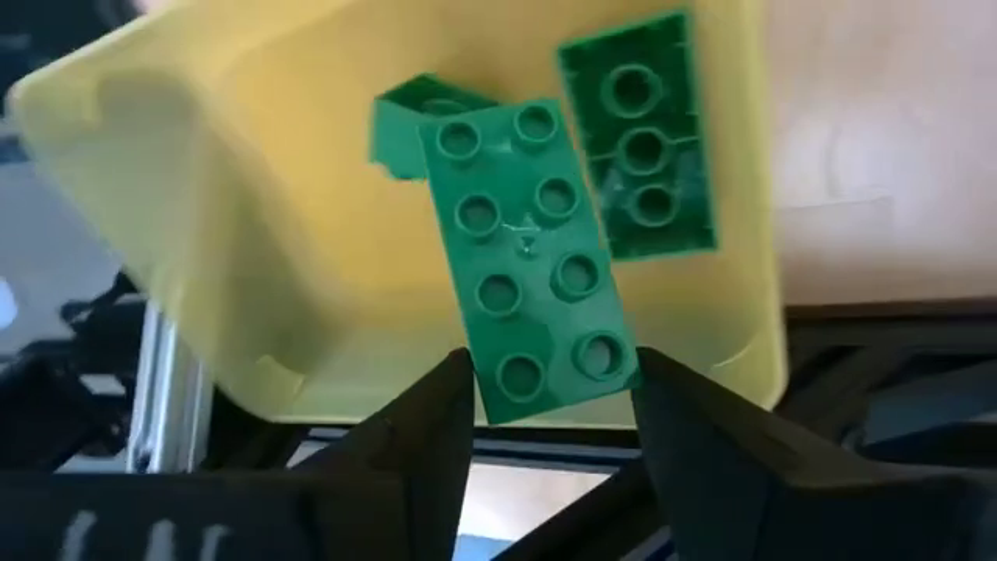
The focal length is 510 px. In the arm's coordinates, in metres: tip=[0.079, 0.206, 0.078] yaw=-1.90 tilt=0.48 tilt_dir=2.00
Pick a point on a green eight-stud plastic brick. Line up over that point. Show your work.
Green eight-stud plastic brick: at (522, 250)
Going straight down, the gripper lands at: (550, 369)
Error right in the image ≈ -0.010 m
Error up in the image ≈ 0.023 m
Image right, in the arm's axes = (cos(yaw), sin(yaw)) = (cos(-1.90), sin(-1.90)) = (-0.323, -0.946)
Image up, in the arm's axes = (-sin(yaw), cos(yaw)) = (0.946, -0.323)
Move = error right * image right + error up * image up = -0.010 * (-0.323, -0.946) + 0.023 * (0.946, -0.323) = (0.025, 0.002) m
New position = tip + move = (0.079, 0.206) + (0.025, 0.002) = (0.104, 0.208) m
Length of the move = sqrt(0.025^2 + 0.002^2) = 0.025 m
Lined up to begin with (within 0.02 m)? 0.025 >= 0.02, so no
